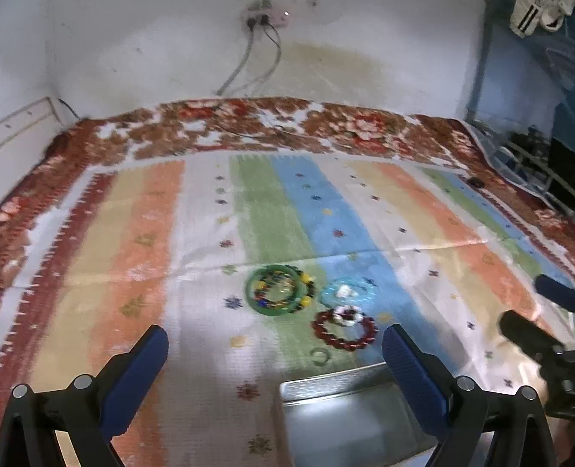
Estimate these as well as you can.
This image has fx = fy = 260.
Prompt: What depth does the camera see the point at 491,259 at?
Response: roughly 450 mm

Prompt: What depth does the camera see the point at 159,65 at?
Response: roughly 832 mm

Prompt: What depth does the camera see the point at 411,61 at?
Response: roughly 984 mm

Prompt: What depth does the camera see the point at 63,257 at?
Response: roughly 328 mm

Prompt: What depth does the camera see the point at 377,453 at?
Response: roughly 175 mm

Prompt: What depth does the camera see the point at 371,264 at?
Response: roughly 397 mm

